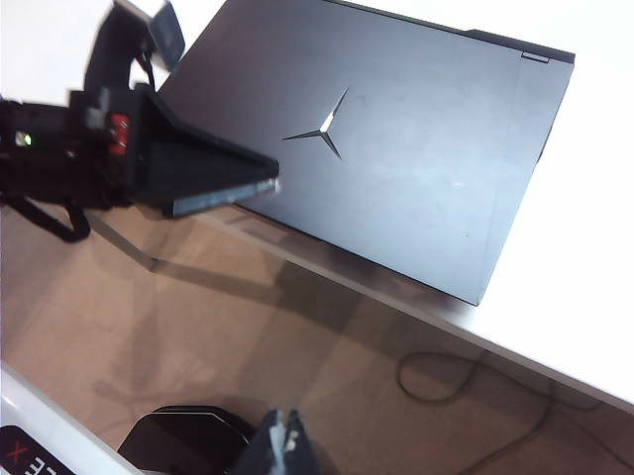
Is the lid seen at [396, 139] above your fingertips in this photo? yes
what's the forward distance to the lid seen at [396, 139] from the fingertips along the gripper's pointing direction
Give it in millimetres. 326 millimetres
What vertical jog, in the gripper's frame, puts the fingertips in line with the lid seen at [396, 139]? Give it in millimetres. down: 54 millimetres
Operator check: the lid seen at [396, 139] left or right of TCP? right
